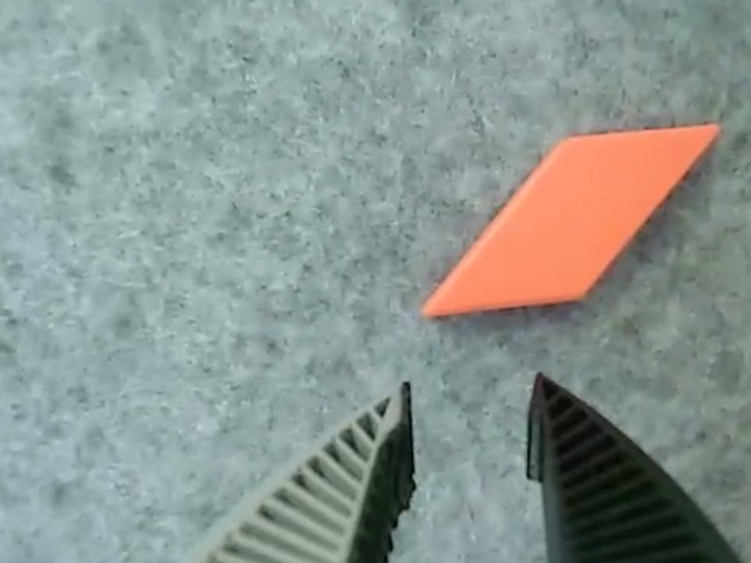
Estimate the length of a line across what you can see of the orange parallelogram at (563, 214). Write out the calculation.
Physical span ≈ 2.6 cm
Edge pixels: (524, 182), (616, 258)
Span in pixels = √((616 - 524)² + (258 - 182)²) = 119 px
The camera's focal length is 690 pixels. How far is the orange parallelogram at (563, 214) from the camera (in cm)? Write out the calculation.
Depth = focal length · physical span / span in pixels = 690 · 2.6 / 119 = 15.1 cm
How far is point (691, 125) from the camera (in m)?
0.158
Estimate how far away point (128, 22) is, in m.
0.147
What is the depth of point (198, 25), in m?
0.148
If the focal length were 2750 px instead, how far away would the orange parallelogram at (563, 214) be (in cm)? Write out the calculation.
Depth = focal length · physical span / span in pixels = 2750 · 2.6 / 119 = 60.1 cm
